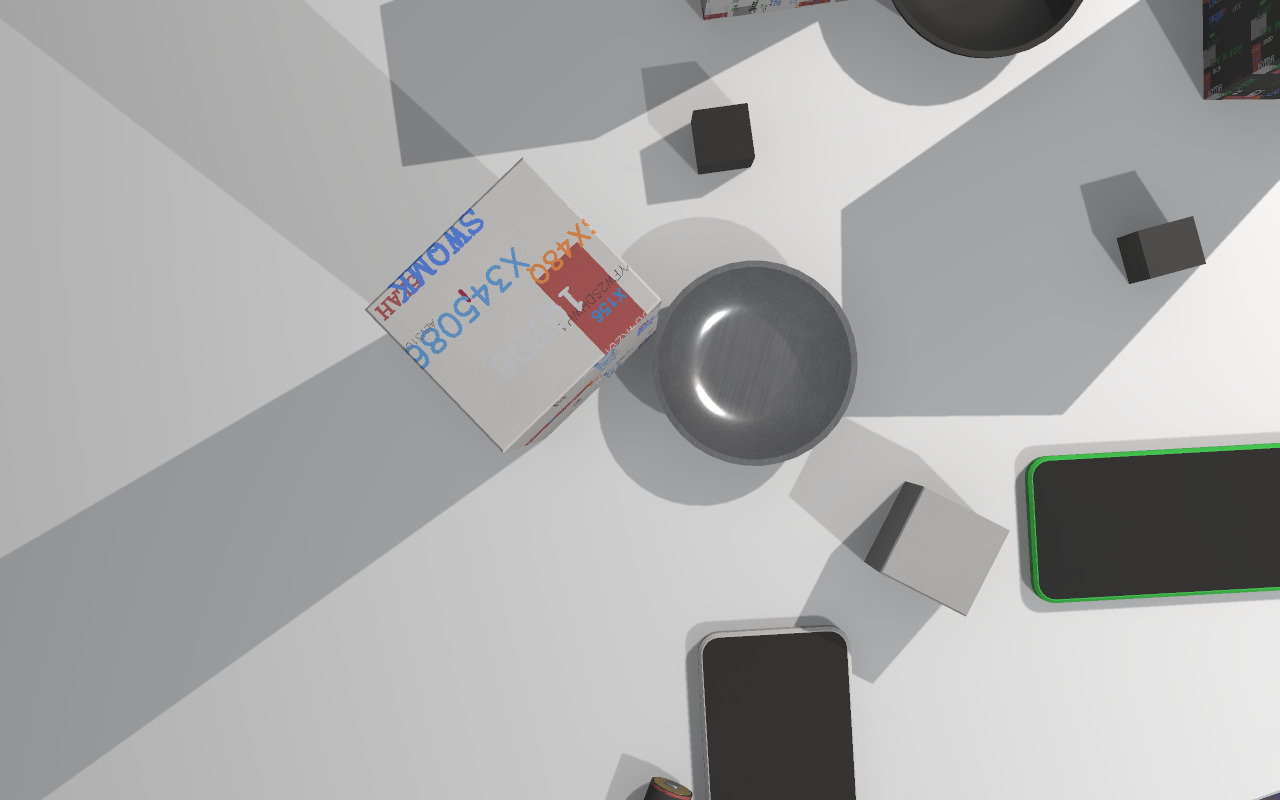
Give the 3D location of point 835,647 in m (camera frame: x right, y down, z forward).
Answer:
(0.093, 0.118, 0.631)

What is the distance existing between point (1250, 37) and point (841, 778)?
1.270 feet

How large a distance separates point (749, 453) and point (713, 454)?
0.018 m

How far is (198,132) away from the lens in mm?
641

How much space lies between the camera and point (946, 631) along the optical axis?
0.639m

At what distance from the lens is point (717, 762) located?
63.1 centimetres

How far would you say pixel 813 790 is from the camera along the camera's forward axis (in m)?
0.631

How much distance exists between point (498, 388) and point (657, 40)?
268 mm

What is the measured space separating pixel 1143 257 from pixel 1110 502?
11.7 centimetres

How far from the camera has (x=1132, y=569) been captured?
63.1 centimetres

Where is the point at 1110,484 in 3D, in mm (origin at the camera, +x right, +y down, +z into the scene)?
(224, 40, 631)

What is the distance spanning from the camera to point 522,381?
17.38 inches

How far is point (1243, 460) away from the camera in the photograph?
2.072 feet

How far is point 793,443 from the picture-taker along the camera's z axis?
0.620 meters
